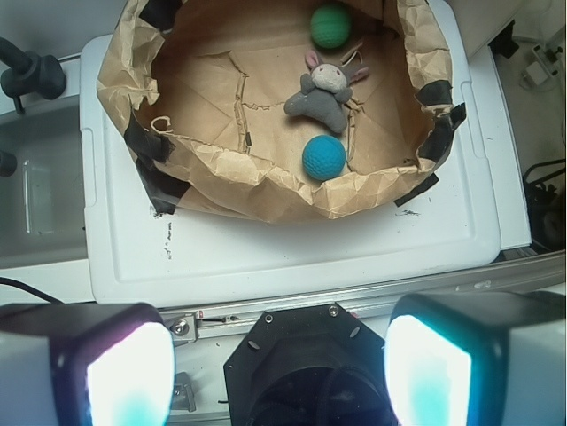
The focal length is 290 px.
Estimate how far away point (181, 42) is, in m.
0.293
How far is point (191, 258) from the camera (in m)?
0.290
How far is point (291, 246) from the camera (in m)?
0.287
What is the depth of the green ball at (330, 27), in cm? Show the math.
Physical size ≈ 4.1 cm
Edge pixels: (310, 27), (351, 27)
Size in pixels = 351 − 310 = 41 px
Depth = focal length × physical size ÷ size in pixels = 290 × 4.1 ÷ 41 = 29.0 cm
